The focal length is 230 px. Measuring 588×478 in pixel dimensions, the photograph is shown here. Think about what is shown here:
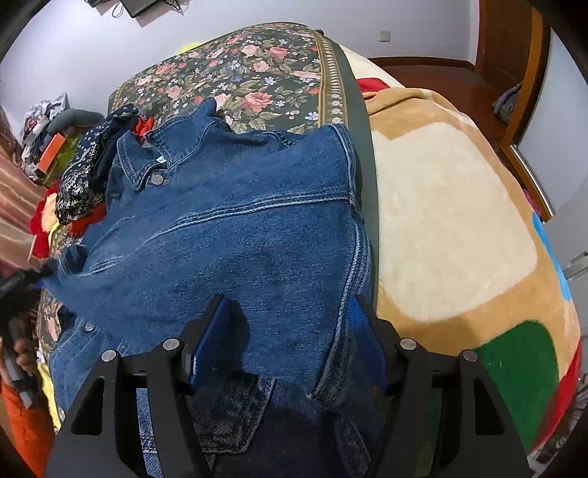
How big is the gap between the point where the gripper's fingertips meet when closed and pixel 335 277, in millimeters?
32

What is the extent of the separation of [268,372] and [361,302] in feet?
0.195

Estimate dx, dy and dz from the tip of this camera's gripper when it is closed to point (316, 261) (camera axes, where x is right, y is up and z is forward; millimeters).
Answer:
(17, 26, 3)

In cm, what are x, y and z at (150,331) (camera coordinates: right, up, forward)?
(-8.9, -5.8, 12.2)

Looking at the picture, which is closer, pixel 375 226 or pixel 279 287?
pixel 279 287

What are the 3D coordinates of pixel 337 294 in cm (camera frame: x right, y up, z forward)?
(2.9, -2.9, 12.3)

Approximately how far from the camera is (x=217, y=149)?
0.246 meters

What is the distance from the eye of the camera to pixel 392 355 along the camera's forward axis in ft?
0.226

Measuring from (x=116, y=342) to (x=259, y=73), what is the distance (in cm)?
44.0

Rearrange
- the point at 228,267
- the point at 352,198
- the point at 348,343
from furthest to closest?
the point at 352,198
the point at 228,267
the point at 348,343

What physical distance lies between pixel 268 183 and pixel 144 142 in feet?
0.825

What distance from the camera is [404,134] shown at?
0.652ft

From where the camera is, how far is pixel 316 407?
94 millimetres

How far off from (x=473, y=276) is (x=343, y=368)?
11.6 centimetres

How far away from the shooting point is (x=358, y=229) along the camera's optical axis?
0.145 meters

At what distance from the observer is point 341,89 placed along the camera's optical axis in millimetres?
277

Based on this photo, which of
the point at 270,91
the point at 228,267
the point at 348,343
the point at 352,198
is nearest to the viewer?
the point at 348,343

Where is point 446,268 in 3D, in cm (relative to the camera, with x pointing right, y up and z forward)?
(11.5, -1.8, 13.4)

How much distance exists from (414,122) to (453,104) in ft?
4.245

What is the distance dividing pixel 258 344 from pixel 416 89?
0.359 m

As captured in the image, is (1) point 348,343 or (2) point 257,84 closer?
(1) point 348,343

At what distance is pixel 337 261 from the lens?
0.132 m

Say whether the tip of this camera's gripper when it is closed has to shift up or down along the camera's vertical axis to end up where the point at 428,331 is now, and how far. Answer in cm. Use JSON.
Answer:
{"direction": "down", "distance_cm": 2.0}

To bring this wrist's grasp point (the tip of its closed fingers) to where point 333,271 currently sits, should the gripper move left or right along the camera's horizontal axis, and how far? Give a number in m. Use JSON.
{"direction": "right", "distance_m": 0.026}

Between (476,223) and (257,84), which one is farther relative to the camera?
(257,84)

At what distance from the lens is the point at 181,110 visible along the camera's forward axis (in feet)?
1.076

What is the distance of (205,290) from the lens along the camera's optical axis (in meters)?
0.128
